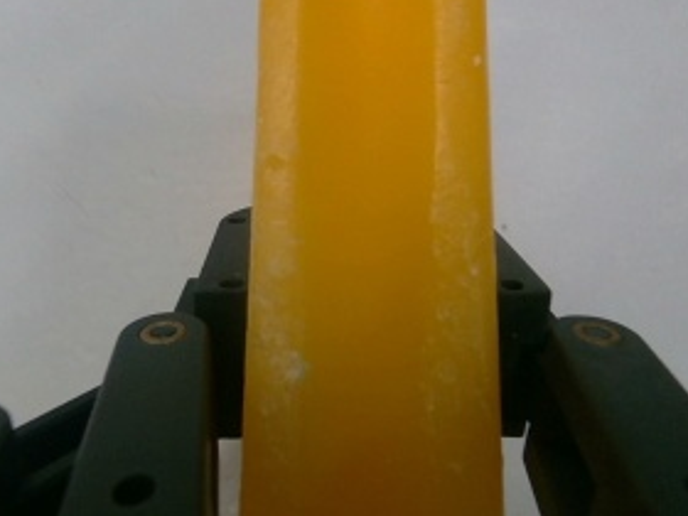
Prompt: The bar located at (372, 264) — depth? Use mm.
Response: About 73 mm.

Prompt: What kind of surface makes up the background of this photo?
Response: A plain, pale grey-white surface

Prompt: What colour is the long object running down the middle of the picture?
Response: The long object is yellow-orange.

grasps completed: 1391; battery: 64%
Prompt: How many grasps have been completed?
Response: 1391 grasps

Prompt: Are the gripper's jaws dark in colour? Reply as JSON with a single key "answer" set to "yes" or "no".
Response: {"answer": "yes"}

